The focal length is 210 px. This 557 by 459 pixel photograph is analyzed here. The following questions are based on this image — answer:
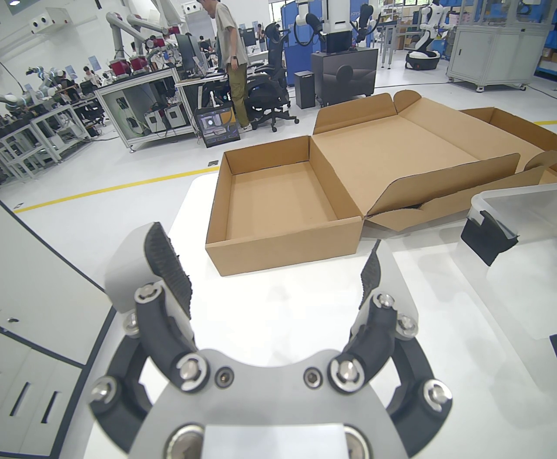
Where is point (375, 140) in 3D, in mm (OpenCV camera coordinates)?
(209, -182, 402)

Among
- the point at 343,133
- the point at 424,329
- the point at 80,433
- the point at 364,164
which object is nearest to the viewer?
the point at 424,329

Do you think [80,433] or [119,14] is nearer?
[80,433]

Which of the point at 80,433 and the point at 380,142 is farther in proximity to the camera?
the point at 80,433

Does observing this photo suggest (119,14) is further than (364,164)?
Yes

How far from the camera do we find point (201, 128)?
8.527 ft

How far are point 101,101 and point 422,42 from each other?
6090 millimetres

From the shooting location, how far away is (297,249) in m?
0.287

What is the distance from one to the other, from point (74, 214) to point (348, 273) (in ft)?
8.915

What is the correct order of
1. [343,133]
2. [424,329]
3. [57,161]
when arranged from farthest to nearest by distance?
[57,161] > [343,133] > [424,329]

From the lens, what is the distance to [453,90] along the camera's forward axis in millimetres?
3035

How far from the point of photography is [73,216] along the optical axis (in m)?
1.985

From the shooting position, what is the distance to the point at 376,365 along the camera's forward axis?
61 millimetres

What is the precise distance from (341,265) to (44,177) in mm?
4671

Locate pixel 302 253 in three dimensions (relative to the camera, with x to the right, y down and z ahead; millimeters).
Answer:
(46, 30, 294)

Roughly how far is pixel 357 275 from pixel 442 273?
4.28 inches

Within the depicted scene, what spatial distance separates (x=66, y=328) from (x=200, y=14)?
5.627 m

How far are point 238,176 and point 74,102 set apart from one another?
5.174 meters

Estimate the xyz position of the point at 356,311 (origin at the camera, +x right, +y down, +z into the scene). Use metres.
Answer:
(0.104, 0.096, 0.247)

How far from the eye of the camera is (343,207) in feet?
1.056

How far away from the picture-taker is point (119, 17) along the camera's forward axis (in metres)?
2.324

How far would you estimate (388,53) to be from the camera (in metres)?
4.495

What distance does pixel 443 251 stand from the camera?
0.926 ft
